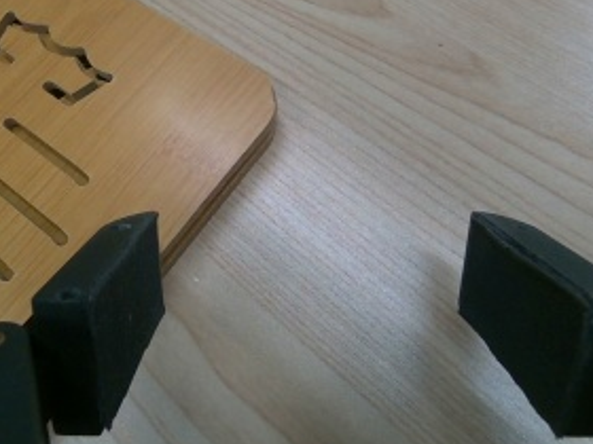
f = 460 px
Tell me how far it is between point <346, 411> and point <246, 64>. Use meters.
=> 0.096 meters.
How much distance separates the camera from point <426, 151>? Use meters.
=> 0.130 meters.
What's the depth to point <83, 267>? Use meters.
=> 0.071 meters.
Check: point <246, 64> nearer than 0.3 meters to camera? (yes/no)
=> Yes.
